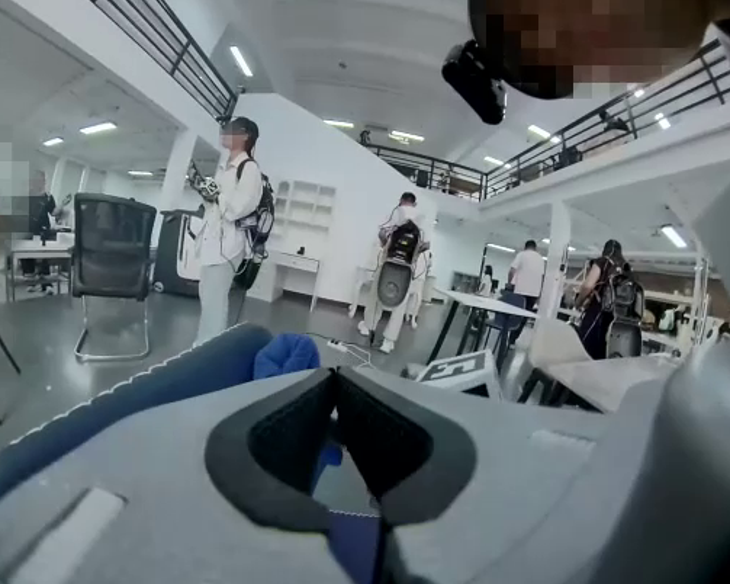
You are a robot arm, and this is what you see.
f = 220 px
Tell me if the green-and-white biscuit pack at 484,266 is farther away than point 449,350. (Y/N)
Green-and-white biscuit pack not found
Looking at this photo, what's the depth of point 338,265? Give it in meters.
3.51
